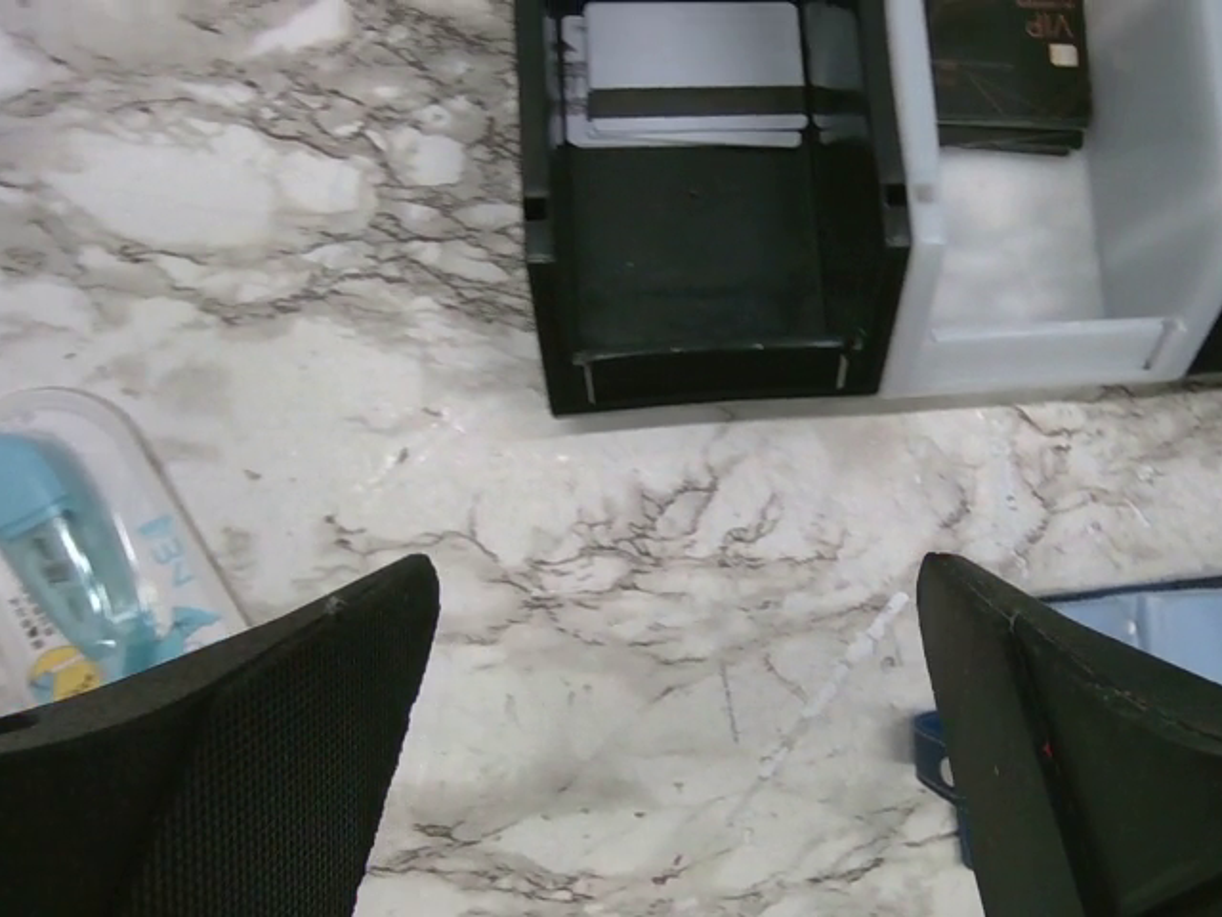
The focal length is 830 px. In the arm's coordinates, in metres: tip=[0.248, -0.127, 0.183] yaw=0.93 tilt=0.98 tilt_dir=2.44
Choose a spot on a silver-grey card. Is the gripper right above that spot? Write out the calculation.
Silver-grey card: at (694, 75)
Spot straight below the gripper: (652, 562)
Error right in the picture ~ 0.015 m
Error up in the picture ~ 0.193 m
Picture right, in the arm's axes = (cos(yaw), sin(yaw)) = (cos(0.93), sin(0.93)) = (0.598, 0.802)
Picture up, in the arm's axes = (-sin(yaw), cos(yaw)) = (-0.802, 0.598)
Move = error right * picture right + error up * picture up = 0.015 * (0.598, 0.802) + 0.193 * (-0.802, 0.598) = (-0.146, 0.127) m
Goal = tip + move = (0.248, -0.127) + (-0.146, 0.127) = (0.102, 0.000) m
Length of the move = sqrt((-0.146)**2 + 0.127**2) = 0.194 m
Lined up (within 0.02 m)? 0.194 >= 0.02, so no
